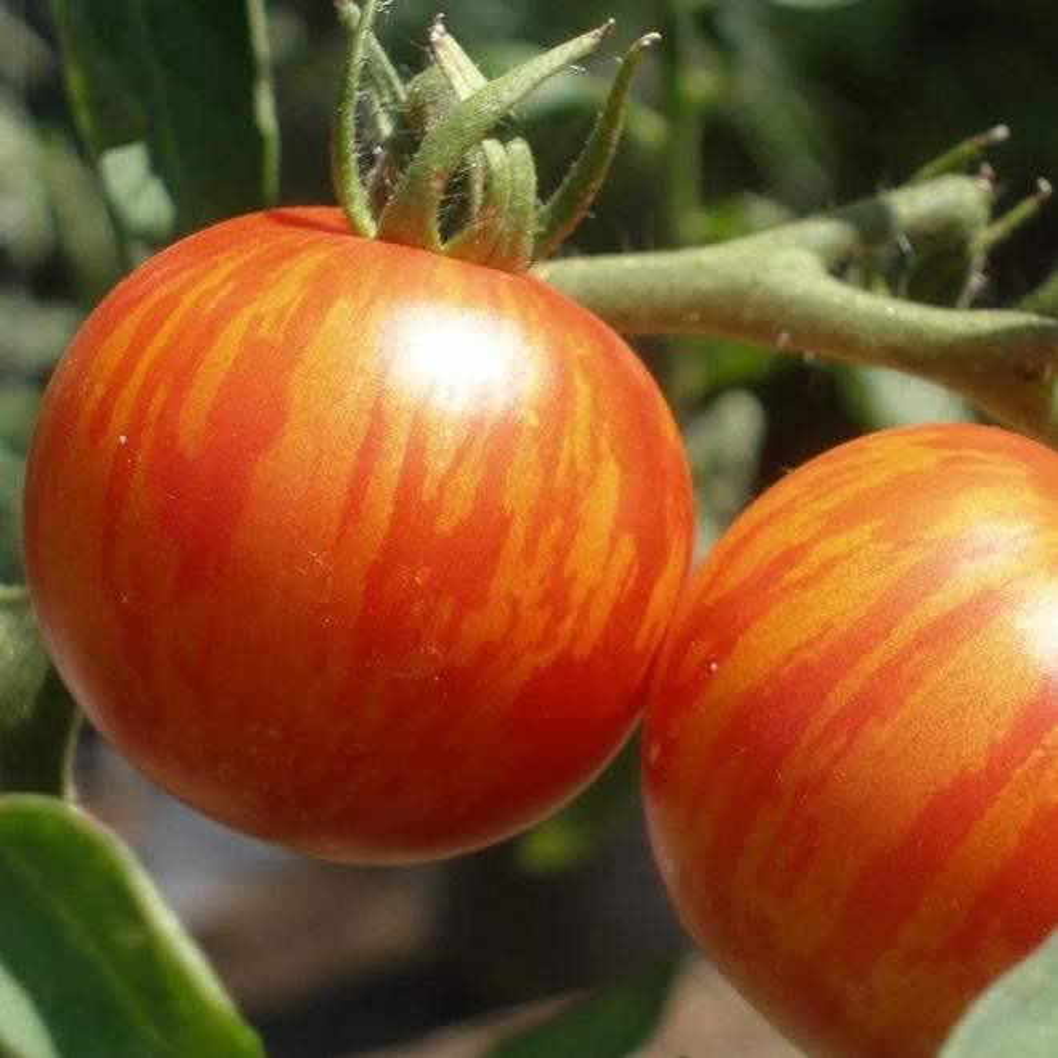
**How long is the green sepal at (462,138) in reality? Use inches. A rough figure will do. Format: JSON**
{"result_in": 1}

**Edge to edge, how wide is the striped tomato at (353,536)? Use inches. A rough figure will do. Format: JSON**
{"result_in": 2}

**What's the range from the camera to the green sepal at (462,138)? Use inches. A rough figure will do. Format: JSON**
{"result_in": 9}

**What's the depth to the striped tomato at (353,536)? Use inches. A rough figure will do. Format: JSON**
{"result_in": 9}

